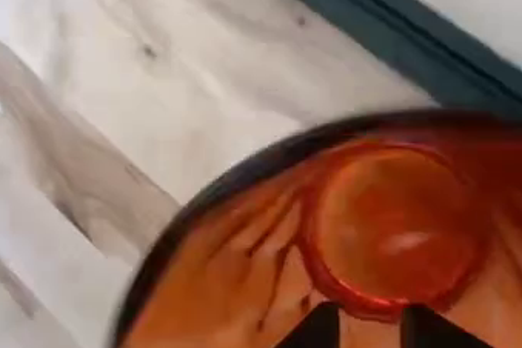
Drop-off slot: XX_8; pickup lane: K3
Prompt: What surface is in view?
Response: It is a pale, whitish surface with a brown and grey wood-grain pattern.

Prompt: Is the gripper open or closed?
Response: Open, at least partly

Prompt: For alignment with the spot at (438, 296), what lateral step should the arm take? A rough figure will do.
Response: 3 cm right

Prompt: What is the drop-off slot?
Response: XX_8

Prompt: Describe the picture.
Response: A blurry close-up shows a glossy orange, dark-rimmed round object with a reddish circular shape in it, above two black gripper tips, on a pale wood-grain surface.

